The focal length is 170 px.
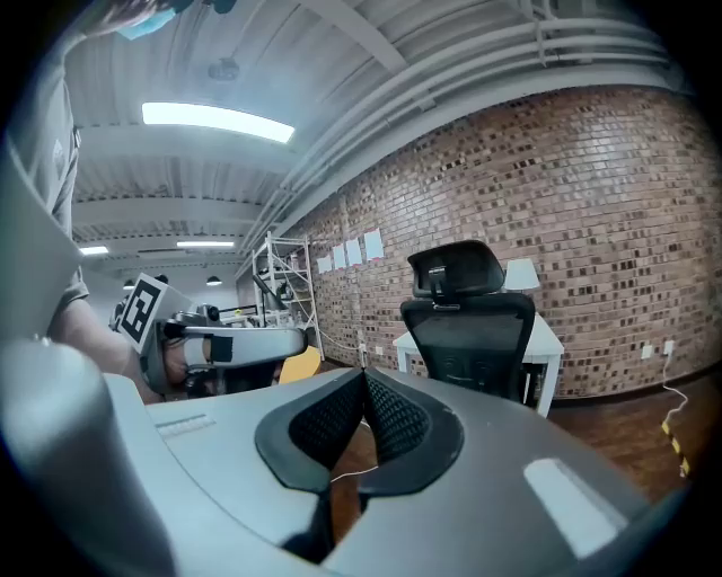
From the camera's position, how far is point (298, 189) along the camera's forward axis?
2129 mm

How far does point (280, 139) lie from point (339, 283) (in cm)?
164.0

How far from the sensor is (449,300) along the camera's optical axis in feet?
1.66

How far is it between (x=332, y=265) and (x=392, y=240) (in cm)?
94.3

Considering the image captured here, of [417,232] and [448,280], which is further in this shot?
[417,232]

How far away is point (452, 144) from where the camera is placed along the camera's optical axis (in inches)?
41.02

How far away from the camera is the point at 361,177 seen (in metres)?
1.71

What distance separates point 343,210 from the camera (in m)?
1.94

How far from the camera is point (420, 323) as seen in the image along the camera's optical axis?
2.225ft

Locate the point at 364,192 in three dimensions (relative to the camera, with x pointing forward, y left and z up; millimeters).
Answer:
(1700, -20, 1019)

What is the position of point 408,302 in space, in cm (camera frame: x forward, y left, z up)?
(68.6, -18.9, -6.8)

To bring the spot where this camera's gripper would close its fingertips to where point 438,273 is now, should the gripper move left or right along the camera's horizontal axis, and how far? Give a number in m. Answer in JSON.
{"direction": "right", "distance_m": 0.241}

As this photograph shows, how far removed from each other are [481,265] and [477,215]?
2.825 ft

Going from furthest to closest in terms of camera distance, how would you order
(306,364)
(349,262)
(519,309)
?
(349,262), (306,364), (519,309)

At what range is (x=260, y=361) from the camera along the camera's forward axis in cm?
11.1

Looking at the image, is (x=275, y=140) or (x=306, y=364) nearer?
(x=306, y=364)

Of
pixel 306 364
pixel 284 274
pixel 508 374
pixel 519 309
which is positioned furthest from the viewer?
pixel 284 274

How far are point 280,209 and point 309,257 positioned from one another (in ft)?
3.36

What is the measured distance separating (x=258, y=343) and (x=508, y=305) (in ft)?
1.85

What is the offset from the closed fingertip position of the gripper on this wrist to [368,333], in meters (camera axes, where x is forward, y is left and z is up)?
(1.756, -0.066, -0.472)

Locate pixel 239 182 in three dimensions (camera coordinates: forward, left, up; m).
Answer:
(2.089, 1.948, 1.650)

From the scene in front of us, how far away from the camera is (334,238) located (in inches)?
82.56

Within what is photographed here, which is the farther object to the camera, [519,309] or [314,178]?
[314,178]

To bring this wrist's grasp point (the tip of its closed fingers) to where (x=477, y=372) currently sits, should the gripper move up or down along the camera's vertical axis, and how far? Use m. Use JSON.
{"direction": "down", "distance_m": 0.302}

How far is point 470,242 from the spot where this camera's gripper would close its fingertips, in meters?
0.51

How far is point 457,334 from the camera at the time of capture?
1.867ft

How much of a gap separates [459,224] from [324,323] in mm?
2101
